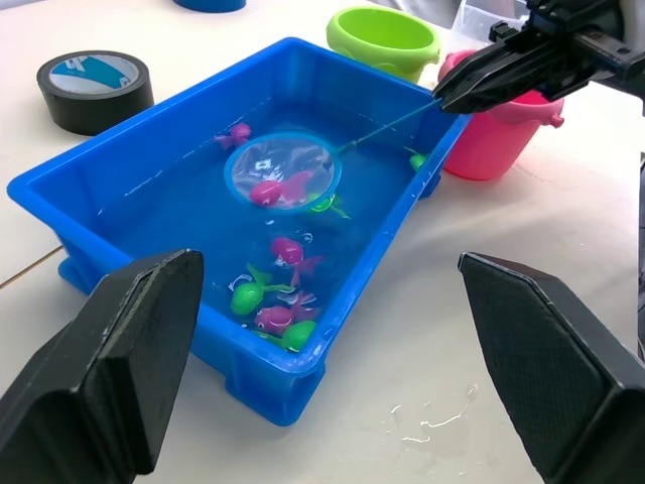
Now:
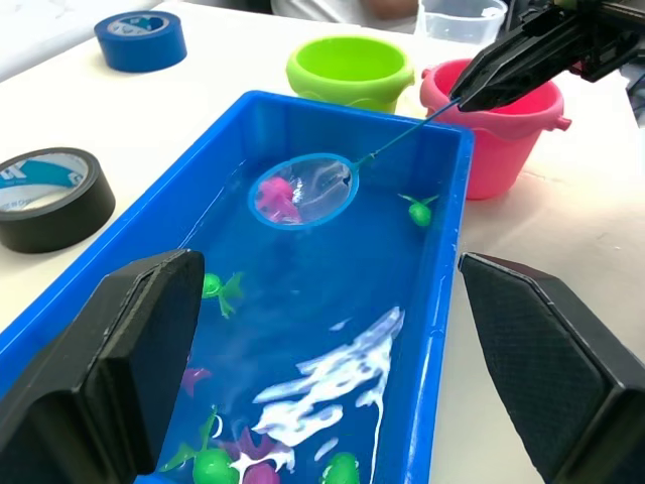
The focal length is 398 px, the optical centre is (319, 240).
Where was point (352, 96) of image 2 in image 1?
[378, 59]
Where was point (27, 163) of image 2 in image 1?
[88, 59]
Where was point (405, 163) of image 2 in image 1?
[411, 128]
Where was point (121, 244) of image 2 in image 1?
[157, 130]
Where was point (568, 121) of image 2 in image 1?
[561, 120]
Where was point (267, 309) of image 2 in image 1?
[264, 217]
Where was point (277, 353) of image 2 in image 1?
[264, 250]
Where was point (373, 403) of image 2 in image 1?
hidden
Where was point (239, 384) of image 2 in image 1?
[228, 265]
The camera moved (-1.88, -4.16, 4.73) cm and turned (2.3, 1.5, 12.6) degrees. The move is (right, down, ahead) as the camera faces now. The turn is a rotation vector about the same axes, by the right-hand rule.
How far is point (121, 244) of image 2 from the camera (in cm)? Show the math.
In image 1: (157, 130)
Lens distortion: small
With the camera's turn undone = (157, 130) rotated by (-2.3, -1.5, -12.6) degrees = (128, 185)
Disparity in y = 185 − 244 = -59 px
Pixels from centre = 185 − 240 = -55 px
Depth = (focal length × move down − pixels from centre × move ahead) ÷ disparity = (398 × (-4.16) − (-55) × 4.73) ÷ (-59) = (-1655.68 − (-260.15)) ÷ (-59) = -1395.53 ÷ (-59) = 23.7 cm
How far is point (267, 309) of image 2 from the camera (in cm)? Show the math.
In image 1: (264, 217)
Lens distortion: small
With the camera's turn undone = (264, 217) rotated by (-2.3, -1.5, -12.6) degrees = (252, 247)
Disparity in y = 247 − 309 = -62 px
Pixels from centre = 247 − 240 = 7 px
Depth = (focal length × move down − pixels from centre × move ahead) ÷ disparity = (398 × (-4.16) − 7 × 4.73) ÷ (-62) = (-1655.68 − 33.11) ÷ (-62) = -1688.79 ÷ (-62) = 27.2 cm
